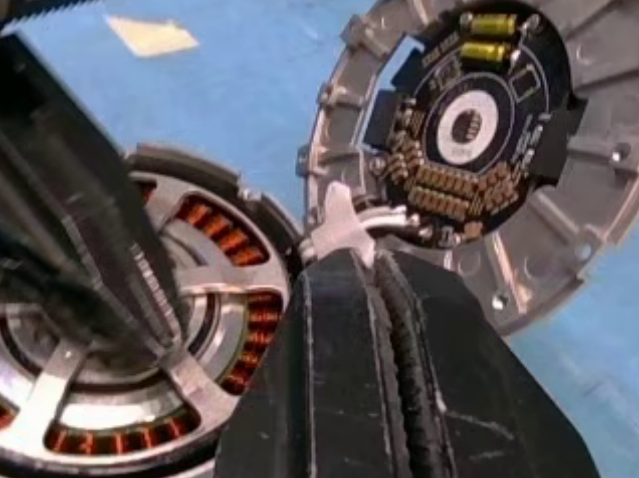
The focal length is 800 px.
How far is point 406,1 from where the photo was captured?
0.177 m

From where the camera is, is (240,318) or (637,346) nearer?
(240,318)

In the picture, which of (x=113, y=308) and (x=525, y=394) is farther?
(x=113, y=308)

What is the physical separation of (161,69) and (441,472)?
24.6 centimetres

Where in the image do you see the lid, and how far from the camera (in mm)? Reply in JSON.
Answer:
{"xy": [499, 121], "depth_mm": 152}

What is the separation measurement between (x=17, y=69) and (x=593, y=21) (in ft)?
0.366

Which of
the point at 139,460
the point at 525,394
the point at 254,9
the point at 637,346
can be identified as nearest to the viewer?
the point at 525,394

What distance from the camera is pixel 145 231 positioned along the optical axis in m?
0.157

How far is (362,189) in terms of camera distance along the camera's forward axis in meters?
0.177

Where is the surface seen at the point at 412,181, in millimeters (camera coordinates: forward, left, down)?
(167, -19, -12)

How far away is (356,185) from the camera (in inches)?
7.03

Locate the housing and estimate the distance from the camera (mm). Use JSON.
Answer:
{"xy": [75, 382], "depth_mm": 160}

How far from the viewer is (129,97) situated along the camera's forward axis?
27.2 cm

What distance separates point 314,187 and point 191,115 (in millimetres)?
97

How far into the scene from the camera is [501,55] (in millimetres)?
154

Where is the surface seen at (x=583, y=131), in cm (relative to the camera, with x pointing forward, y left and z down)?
(13.3, -4.4, -1.8)

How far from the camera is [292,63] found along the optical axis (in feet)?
0.992

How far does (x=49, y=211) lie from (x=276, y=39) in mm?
183

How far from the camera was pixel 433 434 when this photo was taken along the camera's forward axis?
2.63 inches
